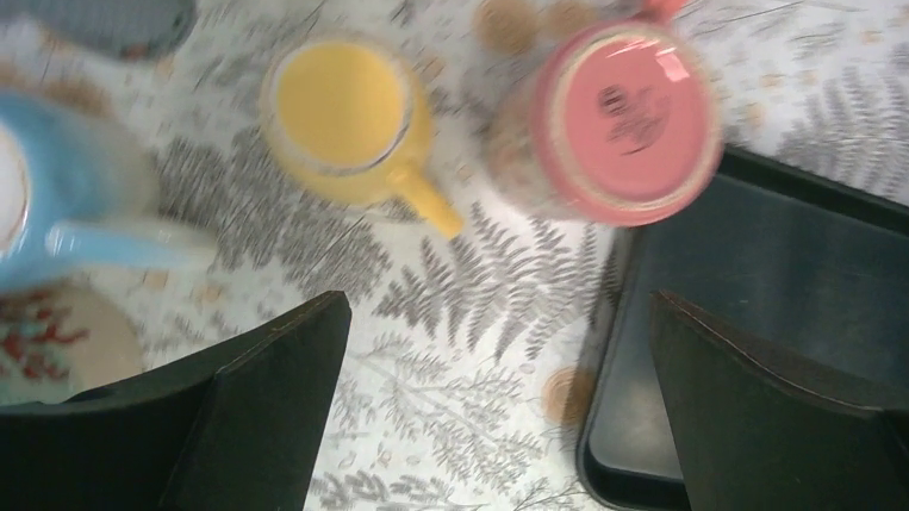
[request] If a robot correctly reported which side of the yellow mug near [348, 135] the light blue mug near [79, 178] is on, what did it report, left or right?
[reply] left
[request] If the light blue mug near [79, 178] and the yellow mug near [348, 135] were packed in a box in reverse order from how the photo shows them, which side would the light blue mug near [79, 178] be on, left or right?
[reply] right
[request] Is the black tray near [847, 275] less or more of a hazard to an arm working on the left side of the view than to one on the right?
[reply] less
